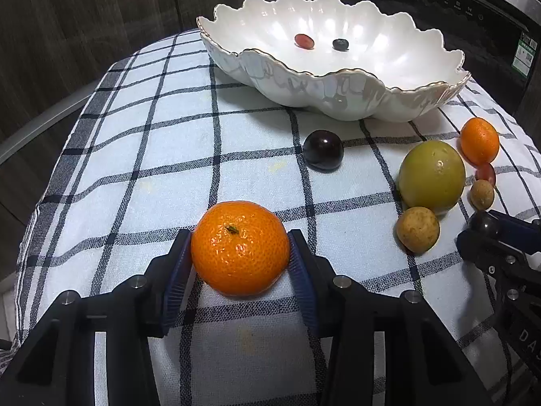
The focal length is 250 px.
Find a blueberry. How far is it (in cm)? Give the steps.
Location: (323, 150)
Edges: (302, 145), (343, 153)
Size in the image = sqrt((343 - 302)^2 + (153 - 145)^2) = 42 px
Physical size: about 2.8 cm
Distance from the camera = focal length * physical size / size in the image = 250 * 2.8 / 42 = 16.7 cm
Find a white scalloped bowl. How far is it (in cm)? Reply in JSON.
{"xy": [397, 72], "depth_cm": 23.7}
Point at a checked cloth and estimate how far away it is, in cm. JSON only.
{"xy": [169, 139], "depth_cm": 19.3}
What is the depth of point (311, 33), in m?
0.300
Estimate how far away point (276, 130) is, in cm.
19.2
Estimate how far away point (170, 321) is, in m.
0.067
